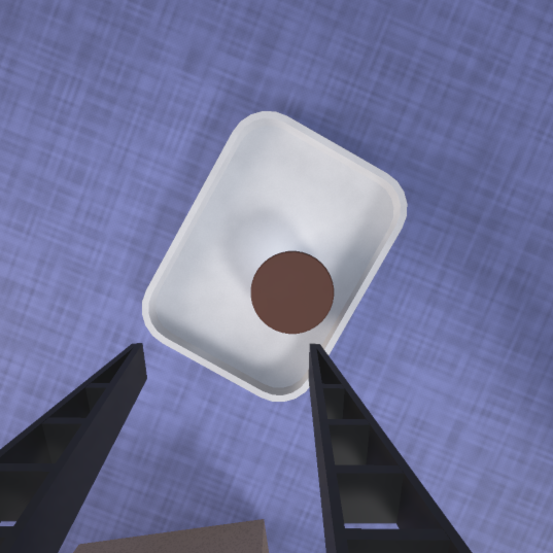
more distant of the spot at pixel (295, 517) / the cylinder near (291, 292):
spot at pixel (295, 517)
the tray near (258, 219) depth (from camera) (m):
0.299
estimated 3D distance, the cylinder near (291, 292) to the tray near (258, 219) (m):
0.063
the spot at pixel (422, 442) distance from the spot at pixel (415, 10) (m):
0.316
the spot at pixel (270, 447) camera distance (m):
0.311
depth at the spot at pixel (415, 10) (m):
0.294
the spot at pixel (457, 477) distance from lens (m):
0.311
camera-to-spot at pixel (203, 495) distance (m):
0.313
